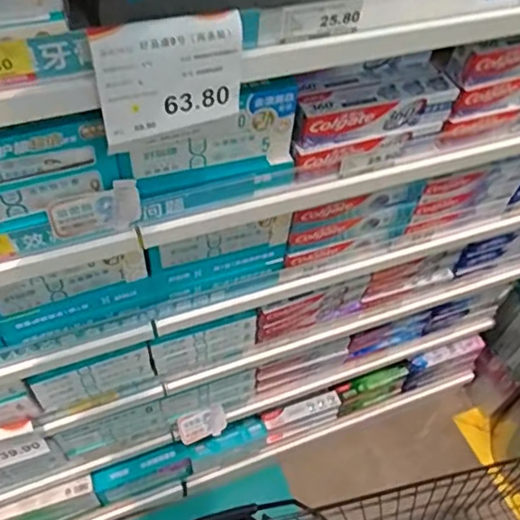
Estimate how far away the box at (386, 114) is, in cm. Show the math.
Edge pixels: (295, 126), (458, 92)
True size ≈ 22.6 cm
Size in the image = √((458 - 295)² + (126 - 92)²) = 167 px
Focal length ≈ 550 px
Depth = focal length × true size / size in the image = 550 × 22.6 / 167 = 74.4 cm
